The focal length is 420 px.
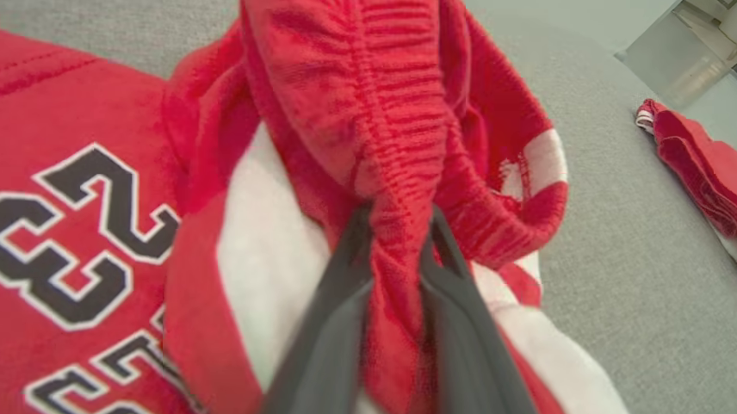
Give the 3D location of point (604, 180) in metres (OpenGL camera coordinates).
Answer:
(0.150, 0.017, -0.259)

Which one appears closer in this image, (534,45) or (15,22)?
(15,22)

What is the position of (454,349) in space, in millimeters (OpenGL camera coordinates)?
(14, -23, -69)

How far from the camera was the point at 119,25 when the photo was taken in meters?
0.157

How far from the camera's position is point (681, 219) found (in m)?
0.283

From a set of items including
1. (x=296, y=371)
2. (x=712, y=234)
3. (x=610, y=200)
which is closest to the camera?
(x=296, y=371)

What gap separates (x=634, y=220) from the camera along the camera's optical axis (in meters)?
0.248

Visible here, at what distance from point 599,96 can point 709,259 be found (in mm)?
159

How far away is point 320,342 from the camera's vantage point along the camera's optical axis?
67 millimetres

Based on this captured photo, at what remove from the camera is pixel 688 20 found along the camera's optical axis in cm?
336.2

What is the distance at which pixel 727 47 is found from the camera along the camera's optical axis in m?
3.196

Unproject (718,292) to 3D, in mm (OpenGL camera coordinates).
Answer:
(222, -54, -254)

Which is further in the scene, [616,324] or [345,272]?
[616,324]

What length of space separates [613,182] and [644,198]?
0.100 feet

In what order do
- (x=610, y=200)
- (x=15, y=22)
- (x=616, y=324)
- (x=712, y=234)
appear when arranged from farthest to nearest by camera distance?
(x=712, y=234), (x=610, y=200), (x=616, y=324), (x=15, y=22)

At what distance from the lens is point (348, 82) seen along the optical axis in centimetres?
8.7

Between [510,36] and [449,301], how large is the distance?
337mm

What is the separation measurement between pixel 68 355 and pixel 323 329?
58 mm

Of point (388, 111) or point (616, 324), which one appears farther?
point (616, 324)

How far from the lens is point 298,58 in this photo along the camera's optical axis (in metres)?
0.085

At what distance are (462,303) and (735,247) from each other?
0.328 m

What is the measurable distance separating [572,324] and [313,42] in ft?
0.505

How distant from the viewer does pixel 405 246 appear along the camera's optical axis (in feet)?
0.276
